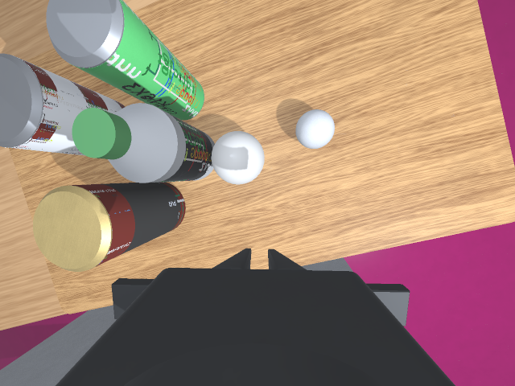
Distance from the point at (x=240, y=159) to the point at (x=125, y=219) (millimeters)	108
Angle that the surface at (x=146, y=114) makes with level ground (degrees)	55
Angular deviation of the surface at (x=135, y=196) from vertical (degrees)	0
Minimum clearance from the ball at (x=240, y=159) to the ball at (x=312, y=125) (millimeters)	38
